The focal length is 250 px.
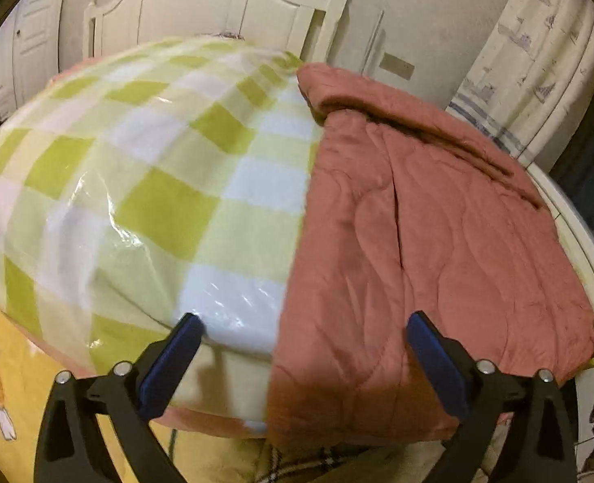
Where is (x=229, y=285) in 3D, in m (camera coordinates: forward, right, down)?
(0.137, -0.038, 0.025)

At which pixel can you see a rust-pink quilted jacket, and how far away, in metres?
[428,242], 0.171 metres

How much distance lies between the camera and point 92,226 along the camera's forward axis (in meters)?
0.116

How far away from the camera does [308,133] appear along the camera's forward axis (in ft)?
0.869

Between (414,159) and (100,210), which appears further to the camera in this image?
(414,159)

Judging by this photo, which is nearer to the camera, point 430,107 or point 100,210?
point 100,210

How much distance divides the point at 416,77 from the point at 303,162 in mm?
1265

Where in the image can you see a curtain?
(529, 59)

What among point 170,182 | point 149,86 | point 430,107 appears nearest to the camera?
point 170,182

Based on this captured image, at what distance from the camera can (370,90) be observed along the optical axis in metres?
0.293

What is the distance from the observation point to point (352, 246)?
0.152 m

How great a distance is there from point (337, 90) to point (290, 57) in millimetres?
342

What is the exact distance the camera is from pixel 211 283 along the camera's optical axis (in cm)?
13.5

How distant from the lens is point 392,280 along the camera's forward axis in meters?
0.146

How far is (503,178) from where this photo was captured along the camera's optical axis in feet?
0.980

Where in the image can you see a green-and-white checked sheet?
(164,181)

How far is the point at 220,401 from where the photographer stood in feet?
0.357

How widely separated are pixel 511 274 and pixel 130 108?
15.41 inches

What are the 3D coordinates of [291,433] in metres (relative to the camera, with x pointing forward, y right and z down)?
(0.093, -0.003, 0.091)
